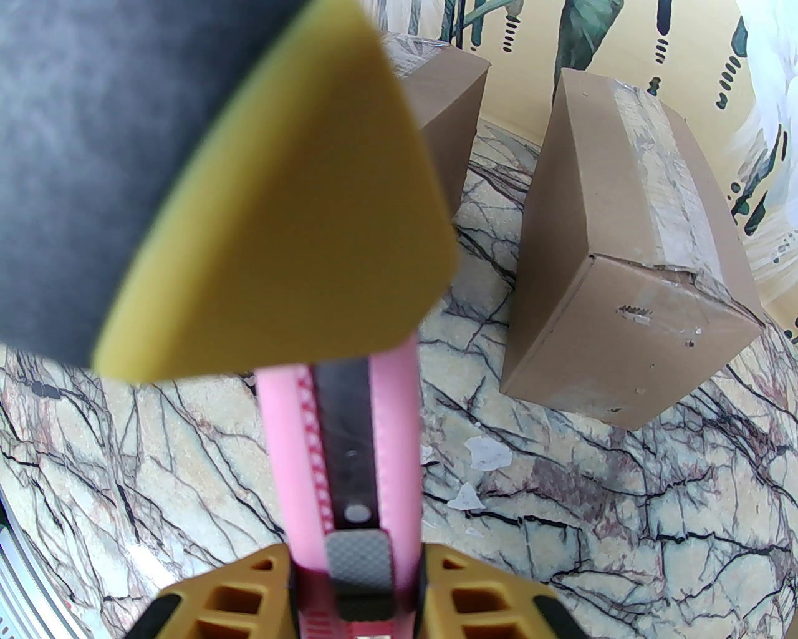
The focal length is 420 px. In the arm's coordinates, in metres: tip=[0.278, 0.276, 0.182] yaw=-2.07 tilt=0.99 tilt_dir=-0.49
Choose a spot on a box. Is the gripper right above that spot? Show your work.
Box: pixel (636, 298)
Going straight down, the gripper lands at: (368, 531)
Gap right in the image: about 0.129 m
Gap up in the image: about 0.090 m
Image right, in the arm's axes = (cos(yaw), sin(yaw)) = (cos(-2.07), sin(-2.07)) = (-0.479, -0.878)
Image up, in the arm's axes = (-sin(yaw), cos(yaw)) = (0.878, -0.479)
Move = gap right * image right + gap up * image up = 0.129 * (-0.479, -0.878) + 0.090 * (0.878, -0.479) = (0.017, -0.156) m
Goal = tip + move = (0.278, 0.276) + (0.017, -0.156) = (0.295, 0.120) m
Length of the move = sqrt(0.017^2 + (-0.156)^2) = 0.157 m
Lined up (within 0.02 m)? 0.157 >= 0.02, so no
